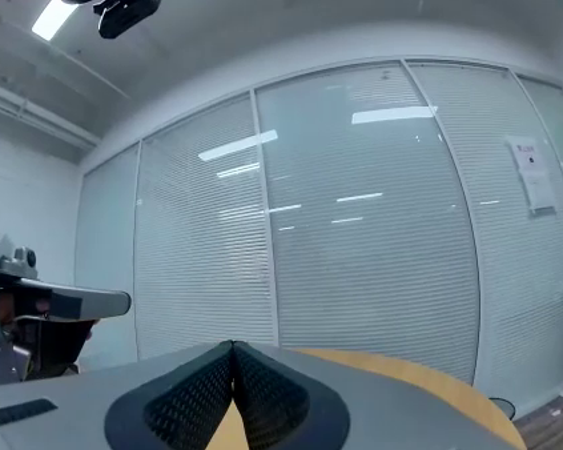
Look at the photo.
**Question:** Range to pixel (120,329)? No need to be exact.
**Answer:** about 1106 mm

**Question:** How far away does pixel (148,278) sit from the point where this was shot? No need to be exact.
**Answer:** about 1149 mm

**Question:** Would you say pixel (265,129) is behind pixel (123,123), depth-wise, from the camera's view?
**Answer:** nope

**Question:** Tell me the distance from the camera to pixel (407,354). No need to be exact.
**Answer:** about 798 mm

